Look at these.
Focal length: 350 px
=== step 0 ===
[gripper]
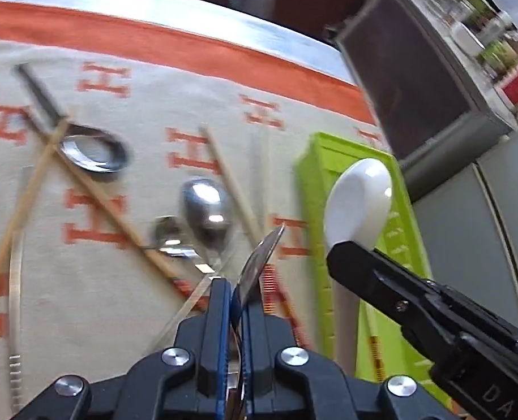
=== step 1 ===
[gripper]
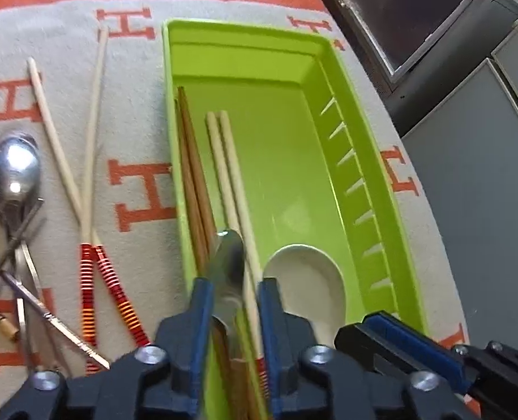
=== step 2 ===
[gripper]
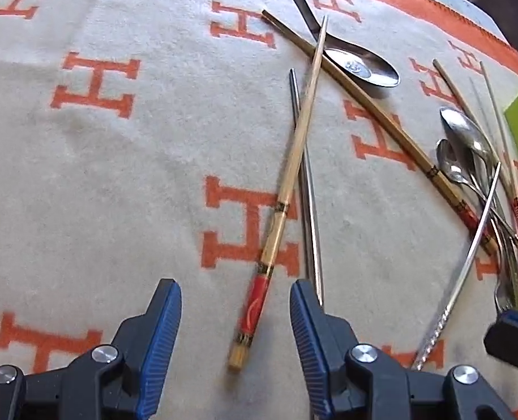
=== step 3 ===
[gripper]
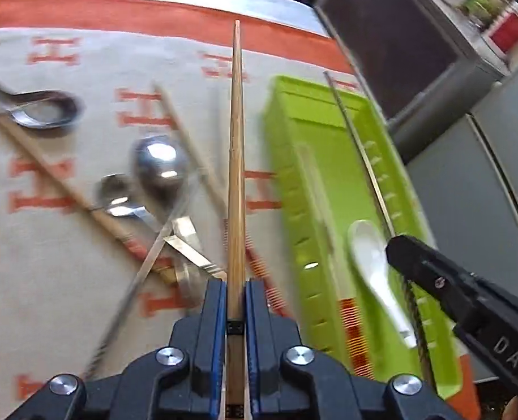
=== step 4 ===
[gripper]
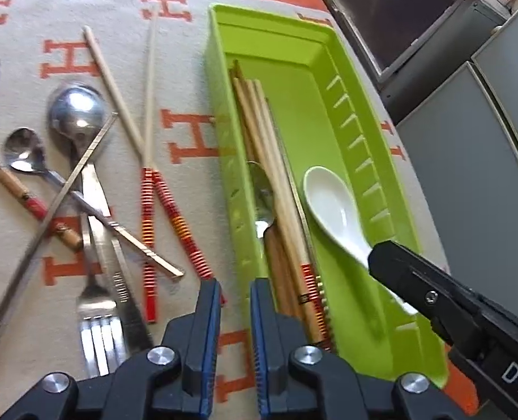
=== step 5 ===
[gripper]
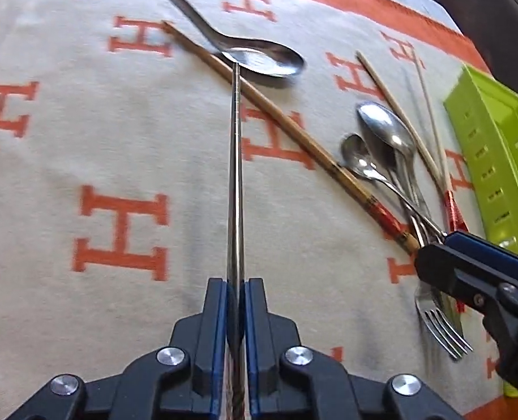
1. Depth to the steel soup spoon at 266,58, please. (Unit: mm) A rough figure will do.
241 mm.
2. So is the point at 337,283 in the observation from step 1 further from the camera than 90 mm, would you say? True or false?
True.
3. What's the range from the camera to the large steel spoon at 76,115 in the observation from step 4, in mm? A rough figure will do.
194 mm.
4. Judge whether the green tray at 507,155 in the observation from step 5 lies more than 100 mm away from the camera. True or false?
True.
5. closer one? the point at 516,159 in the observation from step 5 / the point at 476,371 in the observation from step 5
The point at 476,371 in the observation from step 5.
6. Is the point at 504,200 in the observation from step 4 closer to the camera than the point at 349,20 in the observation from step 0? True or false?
True.
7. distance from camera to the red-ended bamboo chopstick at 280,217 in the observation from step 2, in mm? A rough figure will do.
161 mm.
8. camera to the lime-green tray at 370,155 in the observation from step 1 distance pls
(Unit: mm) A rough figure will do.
196 mm.
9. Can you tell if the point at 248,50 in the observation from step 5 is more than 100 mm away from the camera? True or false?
True.
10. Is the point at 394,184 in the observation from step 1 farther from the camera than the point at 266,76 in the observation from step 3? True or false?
False.
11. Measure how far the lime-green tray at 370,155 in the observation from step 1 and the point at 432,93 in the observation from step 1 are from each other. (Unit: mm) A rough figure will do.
603 mm.
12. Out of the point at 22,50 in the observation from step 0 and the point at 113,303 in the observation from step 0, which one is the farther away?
The point at 22,50 in the observation from step 0.
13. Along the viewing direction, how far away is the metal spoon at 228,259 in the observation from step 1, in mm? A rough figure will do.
154 mm.
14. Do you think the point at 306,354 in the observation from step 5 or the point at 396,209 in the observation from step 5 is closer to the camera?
The point at 306,354 in the observation from step 5.
